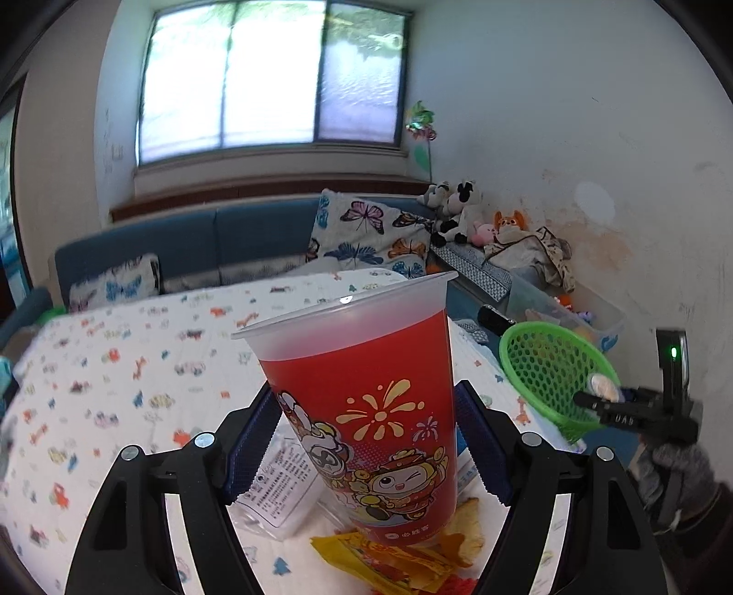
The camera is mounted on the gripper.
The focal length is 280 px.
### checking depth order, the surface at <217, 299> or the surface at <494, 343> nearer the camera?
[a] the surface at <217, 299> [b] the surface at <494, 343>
[a]

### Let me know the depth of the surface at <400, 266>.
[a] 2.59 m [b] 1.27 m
[b]

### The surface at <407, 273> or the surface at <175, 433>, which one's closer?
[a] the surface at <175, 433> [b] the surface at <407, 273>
[a]

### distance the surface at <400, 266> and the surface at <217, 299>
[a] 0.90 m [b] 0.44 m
[a]

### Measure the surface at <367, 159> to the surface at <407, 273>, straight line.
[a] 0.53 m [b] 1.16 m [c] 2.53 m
[b]

